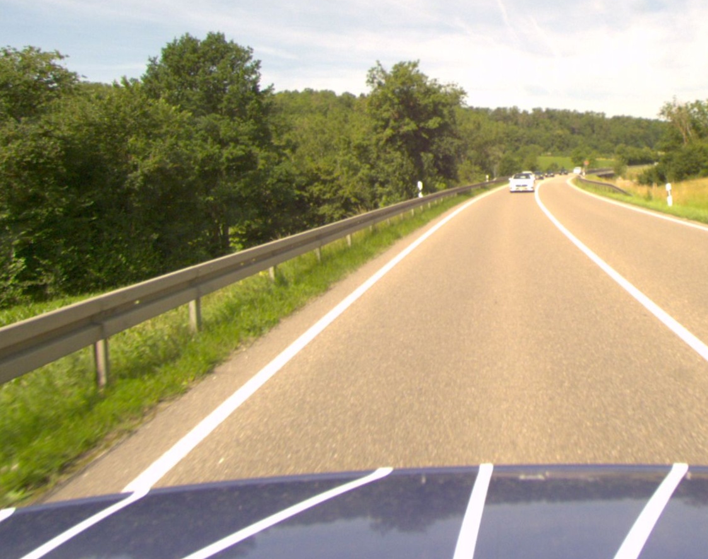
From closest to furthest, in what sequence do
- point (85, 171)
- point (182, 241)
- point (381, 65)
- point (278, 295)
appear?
point (278, 295) → point (85, 171) → point (182, 241) → point (381, 65)

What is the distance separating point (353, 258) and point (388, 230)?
14.2 feet

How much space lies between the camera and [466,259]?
1079 cm

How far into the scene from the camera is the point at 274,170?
57.3m

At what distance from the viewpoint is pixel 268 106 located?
58.8 m

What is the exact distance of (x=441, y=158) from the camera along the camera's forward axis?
44.9m

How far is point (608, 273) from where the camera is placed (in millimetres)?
8523

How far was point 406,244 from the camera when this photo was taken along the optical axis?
13.9m

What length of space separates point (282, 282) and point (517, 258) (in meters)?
4.49

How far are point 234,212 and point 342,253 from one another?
47.4m

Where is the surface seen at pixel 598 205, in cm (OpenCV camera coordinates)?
(1116, -316, 2417)

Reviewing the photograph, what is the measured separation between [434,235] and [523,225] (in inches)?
121

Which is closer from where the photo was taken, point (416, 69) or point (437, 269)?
point (437, 269)

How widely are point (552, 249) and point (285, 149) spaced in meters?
51.4

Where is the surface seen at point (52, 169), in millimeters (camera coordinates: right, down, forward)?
(-10849, -4331, 24455)

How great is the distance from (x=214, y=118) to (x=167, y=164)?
27.0 meters

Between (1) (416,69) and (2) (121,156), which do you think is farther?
(1) (416,69)

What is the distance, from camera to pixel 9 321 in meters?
19.3

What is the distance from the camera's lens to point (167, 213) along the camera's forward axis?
27.9 meters

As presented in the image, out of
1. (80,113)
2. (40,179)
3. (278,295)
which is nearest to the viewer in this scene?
(278,295)

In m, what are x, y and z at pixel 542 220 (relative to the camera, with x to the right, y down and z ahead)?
(6.22, -1.81, 17.88)

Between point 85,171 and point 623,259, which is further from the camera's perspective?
point 85,171

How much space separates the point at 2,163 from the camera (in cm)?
2132
